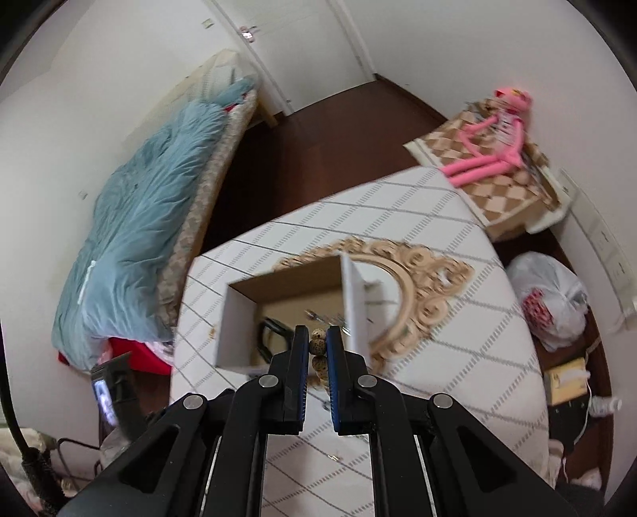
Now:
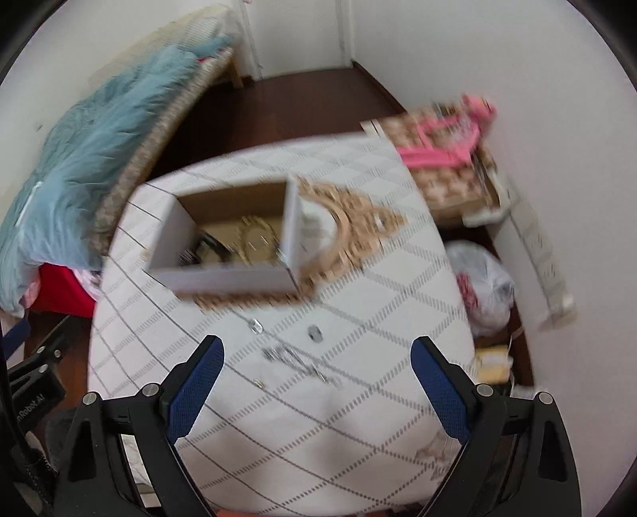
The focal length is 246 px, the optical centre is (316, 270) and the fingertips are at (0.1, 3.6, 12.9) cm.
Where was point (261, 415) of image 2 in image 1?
[337, 483]
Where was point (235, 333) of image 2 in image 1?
[310, 412]
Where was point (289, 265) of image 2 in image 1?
[357, 350]
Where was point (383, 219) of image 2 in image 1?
[448, 272]
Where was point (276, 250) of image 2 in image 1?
[342, 331]
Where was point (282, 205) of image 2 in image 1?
[340, 281]
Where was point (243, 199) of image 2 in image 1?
[299, 277]
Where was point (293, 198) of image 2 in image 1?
[349, 274]
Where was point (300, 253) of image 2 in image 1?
[367, 327]
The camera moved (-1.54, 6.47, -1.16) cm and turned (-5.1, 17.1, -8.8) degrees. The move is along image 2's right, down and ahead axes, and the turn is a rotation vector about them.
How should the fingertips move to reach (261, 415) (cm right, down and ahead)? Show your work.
In image 1: (337, 483)
Lens distortion: too large to triangulate
Estimated depth ≈ 22.3 cm
Right of the camera ≈ -5.8 cm
Down from the camera ≈ 15.5 cm
From the fingertips = (right, down, depth) − fingertips = (-5.8, 15.5, 22.3) − (0.1, 3.6, 12.9) = (-5.9, 11.9, 9.4) cm
Between the fingers? no
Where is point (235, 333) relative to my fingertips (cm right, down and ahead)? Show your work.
In image 1: (310, 412)
Lens distortion: too large to triangulate
Estimated depth ≈ 26.8 cm
Right of the camera ≈ -9.5 cm
Down from the camera ≈ 7.3 cm
From the fingertips = (right, down, depth) − fingertips = (-9.5, 7.3, 26.8) − (0.1, 3.6, 12.9) = (-9.6, 3.7, 13.9) cm
Between the fingers? no
